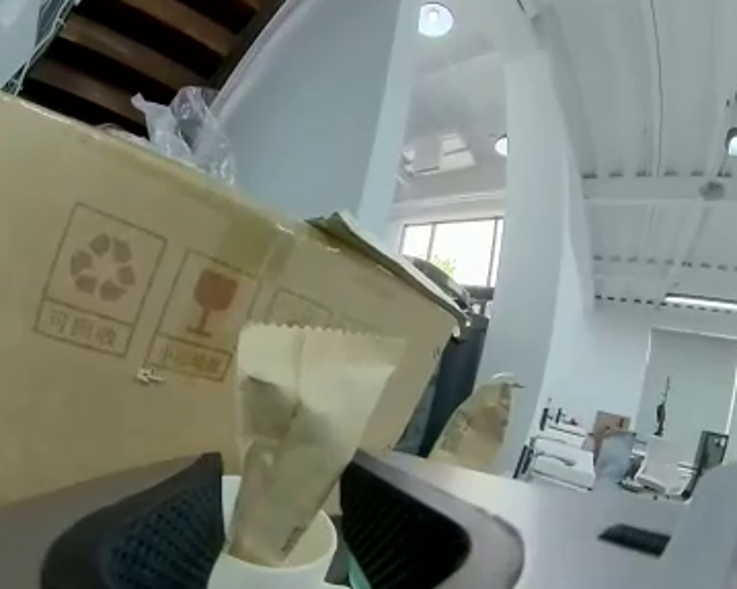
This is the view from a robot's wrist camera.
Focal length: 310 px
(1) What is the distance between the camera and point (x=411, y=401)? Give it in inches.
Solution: ~13.9 inches
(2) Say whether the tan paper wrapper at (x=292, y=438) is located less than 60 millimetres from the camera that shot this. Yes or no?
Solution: no
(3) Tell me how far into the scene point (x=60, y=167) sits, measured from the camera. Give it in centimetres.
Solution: ~9.4 centimetres
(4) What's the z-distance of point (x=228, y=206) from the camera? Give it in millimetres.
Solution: ~159 millimetres
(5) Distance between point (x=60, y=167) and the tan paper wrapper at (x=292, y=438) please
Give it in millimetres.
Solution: ~161 millimetres
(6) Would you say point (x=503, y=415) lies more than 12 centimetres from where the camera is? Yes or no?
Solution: yes
